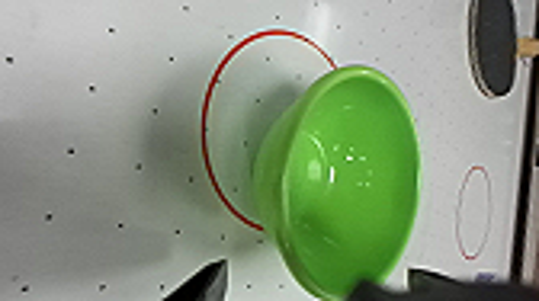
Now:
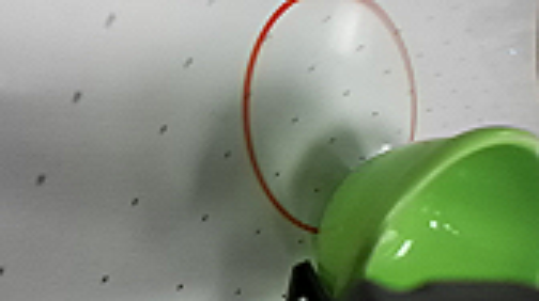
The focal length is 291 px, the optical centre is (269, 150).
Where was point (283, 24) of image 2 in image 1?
[233, 72]
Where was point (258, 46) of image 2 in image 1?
[213, 94]
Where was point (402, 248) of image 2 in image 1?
hidden
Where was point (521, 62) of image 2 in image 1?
[458, 64]
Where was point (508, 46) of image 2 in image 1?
[443, 52]
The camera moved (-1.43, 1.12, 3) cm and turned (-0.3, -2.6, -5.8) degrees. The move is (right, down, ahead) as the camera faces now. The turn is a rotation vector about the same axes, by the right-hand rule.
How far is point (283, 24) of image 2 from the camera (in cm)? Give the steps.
In image 1: (233, 72)
Lens distortion: small
With the camera's turn undone = (233, 72) rotated by (0.3, 2.6, 5.8) degrees = (254, 68)
Disparity in y = 68 - 24 = 44 px
Pixels from centre = 68 - 150 = -82 px
Depth = (focal length * move down - pixels from centre * move ahead) / disparity = (291 * 1.12 - (-82) * 3) / 44 = (325.92 - (-246)) / 44 = 571.92 / 44 = 13.0 cm
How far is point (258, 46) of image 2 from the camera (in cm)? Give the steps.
In image 1: (213, 94)
Lens distortion: small
With the camera's turn undone = (213, 94) rotated by (0.3, 2.6, 5.8) degrees = (232, 88)
Disparity in y = 88 - 46 = 42 px
Pixels from centre = 88 - 150 = -62 px
Depth = (focal length * move down - pixels from centre * move ahead) / disparity = (291 * 1.12 - (-62) * 3) / 42 = (325.92 - (-186)) / 42 = 511.92 / 42 = 12.2 cm
